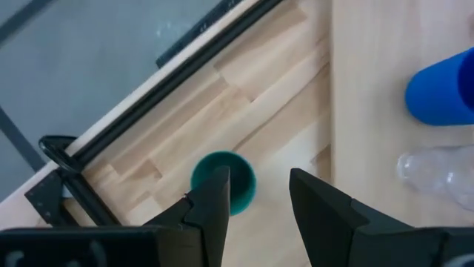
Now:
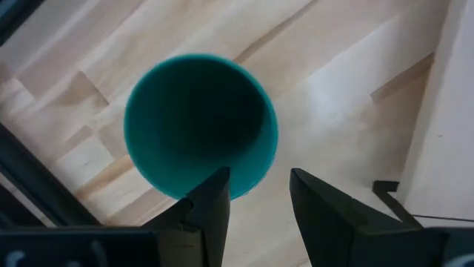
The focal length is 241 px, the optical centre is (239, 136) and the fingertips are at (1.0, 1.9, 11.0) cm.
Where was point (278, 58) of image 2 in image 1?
[257, 146]
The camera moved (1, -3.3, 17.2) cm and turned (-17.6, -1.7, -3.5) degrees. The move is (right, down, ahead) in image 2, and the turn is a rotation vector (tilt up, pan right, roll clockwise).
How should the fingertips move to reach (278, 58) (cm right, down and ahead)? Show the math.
Same point in image 1: (257, 146)
Lens distortion: small
Without the rotation = (257, 146) rotated by (17.6, 1.7, 3.5) degrees = (267, 72)
Shift in y = 72 - 58 = 14 px
Pixels from centre = 72 - 136 = -64 px
Depth = (focal length * move down - pixels from centre * move ahead) / shift = (241 * (-3.3) - (-64) * 17.2) / 14 = (-795.3 - (-1100.8)) / 14 = 305.5 / 14 = 21.8 cm
Right of the camera = (x - centre x) * depth / focal length = (278 - 239) * 21.8 / 241 = 3.5 cm
Down from the camera = (y - centre y) * depth / focal length = (58 - 136) * 21.8 / 241 = -7.1 cm
Offset = (right, down, depth) - fingertips = (3.5, -7.1, 21.8) - (1.0, 1.9, 11.0) = (2.5, -9.0, 10.8) cm
Would closing now pinch that exact spot? no
